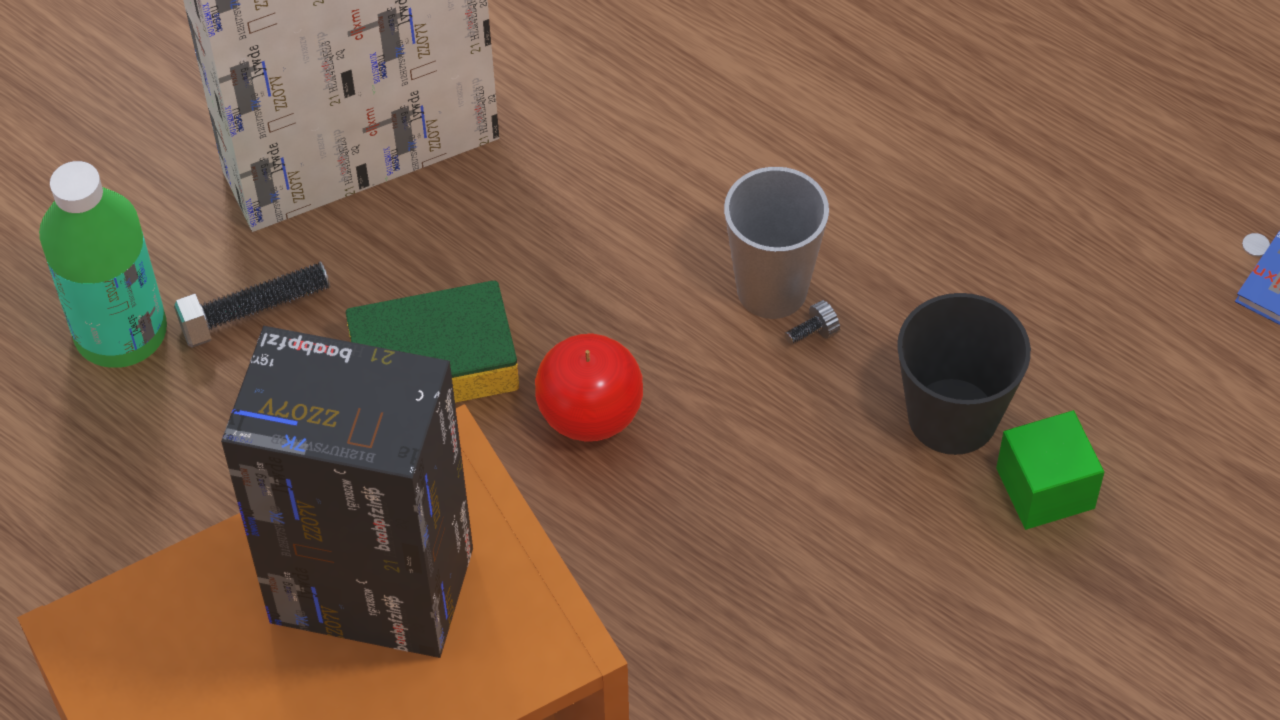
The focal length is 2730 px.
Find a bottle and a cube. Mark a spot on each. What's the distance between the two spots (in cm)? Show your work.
Bottle: at (101, 269), depth ≈ 170.4 cm
Cube: at (1049, 469), depth ≈ 169.1 cm
Gap in the image plane ≈ 60.2 cm
Depth gap = 170.4 − 169.1 = 1.3 cm
Distance = √(gap in the image plane² + depth gap²) = √(60.2² + 1.3²) = 60.2 cm
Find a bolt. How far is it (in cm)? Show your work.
Pixel: (246, 302)
Opposite edges: (180, 325), (327, 276)
Size in the image = √((327 − 180)² + (325 − 276)²) = 155 px
True size ≈ 10.2 cm
Depth = focal length × true size / size in the image = 2730 × 10.2 / 155 = 179.7 cm
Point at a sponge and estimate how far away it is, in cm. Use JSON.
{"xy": [447, 334], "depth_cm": 176.3}
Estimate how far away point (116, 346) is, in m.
1.775
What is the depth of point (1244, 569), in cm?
170.6
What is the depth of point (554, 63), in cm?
193.1
